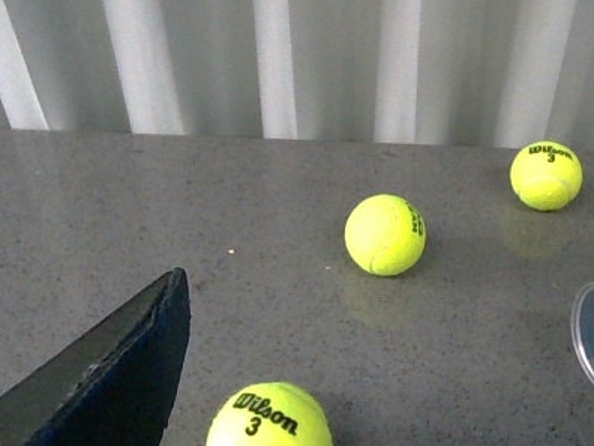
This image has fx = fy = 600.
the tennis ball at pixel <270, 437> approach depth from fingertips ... 12cm
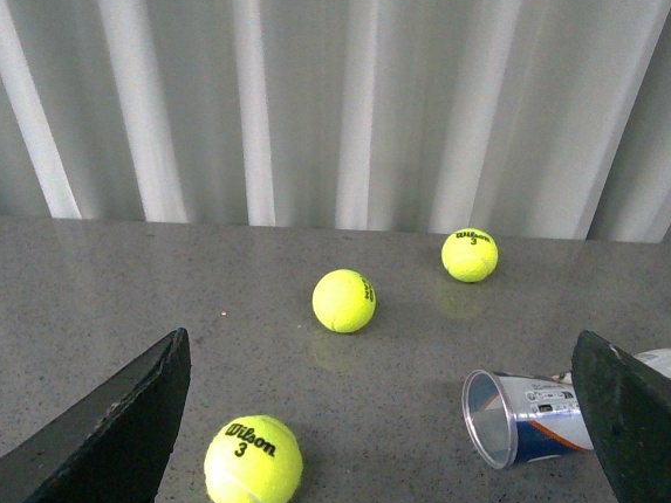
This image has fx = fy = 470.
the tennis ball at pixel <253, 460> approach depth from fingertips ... 12cm
